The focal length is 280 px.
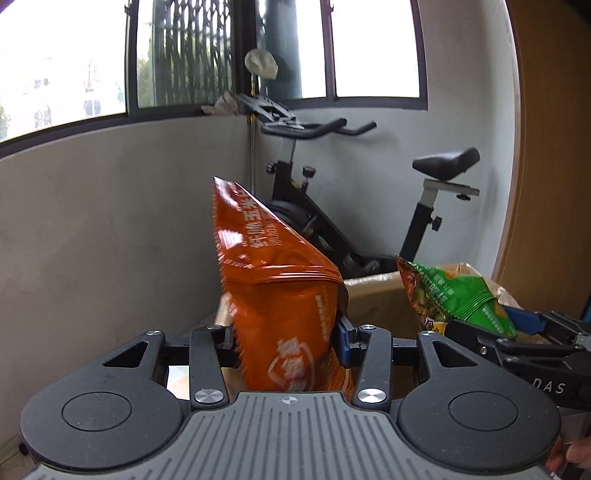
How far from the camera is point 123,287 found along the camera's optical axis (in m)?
0.946

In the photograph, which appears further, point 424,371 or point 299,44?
point 299,44

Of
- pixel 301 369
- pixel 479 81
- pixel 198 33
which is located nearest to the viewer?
pixel 301 369

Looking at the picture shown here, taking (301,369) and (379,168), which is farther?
(379,168)

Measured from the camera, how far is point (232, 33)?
132.9 cm

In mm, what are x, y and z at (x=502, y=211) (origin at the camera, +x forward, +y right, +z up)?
(734, 724, 130)

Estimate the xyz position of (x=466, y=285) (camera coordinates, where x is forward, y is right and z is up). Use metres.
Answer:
(0.171, 0.128, -0.026)

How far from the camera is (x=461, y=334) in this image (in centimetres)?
14.5

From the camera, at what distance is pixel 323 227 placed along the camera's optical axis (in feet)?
3.641

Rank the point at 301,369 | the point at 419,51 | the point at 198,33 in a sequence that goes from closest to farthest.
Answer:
the point at 301,369 < the point at 419,51 < the point at 198,33

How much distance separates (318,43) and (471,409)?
1630mm

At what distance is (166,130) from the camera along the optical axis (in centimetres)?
99.0

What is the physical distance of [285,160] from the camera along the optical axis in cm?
108.6

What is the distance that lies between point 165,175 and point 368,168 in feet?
2.905

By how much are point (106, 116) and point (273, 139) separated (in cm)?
84.3

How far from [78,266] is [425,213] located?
1233mm

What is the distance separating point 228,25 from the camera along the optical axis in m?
1.314

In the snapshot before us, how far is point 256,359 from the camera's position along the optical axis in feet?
0.331

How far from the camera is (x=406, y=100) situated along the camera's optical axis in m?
1.050

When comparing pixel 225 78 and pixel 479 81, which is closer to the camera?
pixel 479 81

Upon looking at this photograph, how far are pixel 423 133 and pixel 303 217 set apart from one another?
63.0 centimetres

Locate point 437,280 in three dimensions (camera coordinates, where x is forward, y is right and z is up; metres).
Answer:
(0.180, 0.107, -0.023)

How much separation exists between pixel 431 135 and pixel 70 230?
142.5 cm
